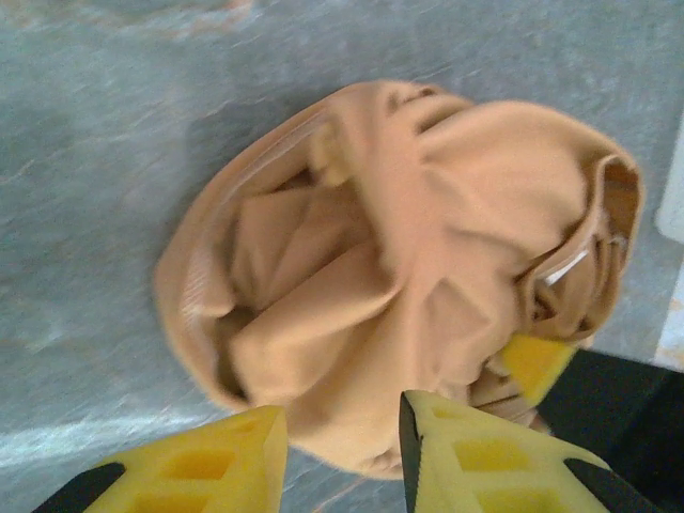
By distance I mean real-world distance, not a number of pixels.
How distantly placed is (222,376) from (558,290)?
0.576ft

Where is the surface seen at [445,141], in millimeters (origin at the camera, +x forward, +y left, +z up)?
(170, -44, 47)

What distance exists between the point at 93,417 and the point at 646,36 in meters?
0.477

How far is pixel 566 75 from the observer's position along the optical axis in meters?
0.295

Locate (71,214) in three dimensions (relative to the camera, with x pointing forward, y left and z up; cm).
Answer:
(13.8, 8.8, 1.4)

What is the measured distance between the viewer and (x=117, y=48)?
0.445 feet

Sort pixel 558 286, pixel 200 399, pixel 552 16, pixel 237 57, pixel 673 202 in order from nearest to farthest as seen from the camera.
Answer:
pixel 237 57
pixel 200 399
pixel 558 286
pixel 552 16
pixel 673 202

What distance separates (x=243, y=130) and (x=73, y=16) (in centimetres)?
6.3

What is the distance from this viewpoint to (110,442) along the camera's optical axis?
162 millimetres

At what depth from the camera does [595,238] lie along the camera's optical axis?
0.236m

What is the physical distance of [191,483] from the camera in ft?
0.199

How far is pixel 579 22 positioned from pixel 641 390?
0.832ft

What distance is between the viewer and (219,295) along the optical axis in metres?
0.152

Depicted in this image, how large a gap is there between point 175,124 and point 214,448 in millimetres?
121

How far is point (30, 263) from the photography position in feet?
0.441

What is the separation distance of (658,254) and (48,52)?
60.3cm

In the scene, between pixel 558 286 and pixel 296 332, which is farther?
pixel 558 286

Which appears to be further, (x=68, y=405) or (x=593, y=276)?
(x=593, y=276)

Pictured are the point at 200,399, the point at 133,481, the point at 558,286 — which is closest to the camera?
the point at 133,481

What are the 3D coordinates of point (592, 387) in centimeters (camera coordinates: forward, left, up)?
(18.1, -11.1, -5.6)

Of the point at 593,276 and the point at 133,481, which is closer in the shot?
the point at 133,481

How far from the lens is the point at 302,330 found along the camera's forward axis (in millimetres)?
144

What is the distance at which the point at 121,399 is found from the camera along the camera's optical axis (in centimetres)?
16.1
